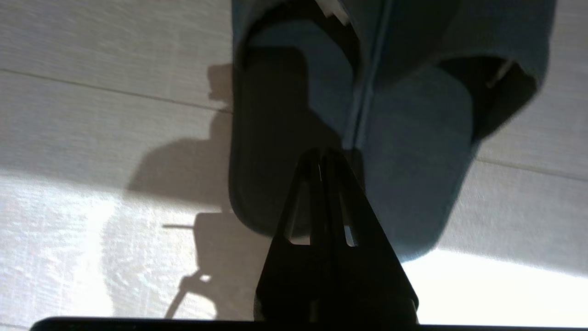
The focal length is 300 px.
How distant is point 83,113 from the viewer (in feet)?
0.71

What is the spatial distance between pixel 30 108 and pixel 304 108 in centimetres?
20.0

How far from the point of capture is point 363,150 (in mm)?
220

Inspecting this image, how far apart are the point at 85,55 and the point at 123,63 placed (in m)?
0.03

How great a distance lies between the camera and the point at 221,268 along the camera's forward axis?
0.23 m

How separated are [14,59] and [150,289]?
0.19 m

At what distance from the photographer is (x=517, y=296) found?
0.23 m

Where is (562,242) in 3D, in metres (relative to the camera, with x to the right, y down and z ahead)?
(0.203, 0.059, 0.227)

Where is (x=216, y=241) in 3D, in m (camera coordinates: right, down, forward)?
(-0.061, 0.057, 0.226)

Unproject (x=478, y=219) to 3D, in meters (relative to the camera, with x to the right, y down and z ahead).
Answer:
(0.137, 0.040, 0.225)

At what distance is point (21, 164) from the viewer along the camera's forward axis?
0.22 m

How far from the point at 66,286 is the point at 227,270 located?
4.97 inches

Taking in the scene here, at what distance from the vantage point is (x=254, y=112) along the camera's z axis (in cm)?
21.4

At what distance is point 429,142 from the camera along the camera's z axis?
217 millimetres

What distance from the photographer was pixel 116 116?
0.712ft

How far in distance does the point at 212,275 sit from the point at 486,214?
213 mm

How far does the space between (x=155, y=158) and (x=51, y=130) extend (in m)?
0.08

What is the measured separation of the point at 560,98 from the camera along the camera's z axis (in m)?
0.22
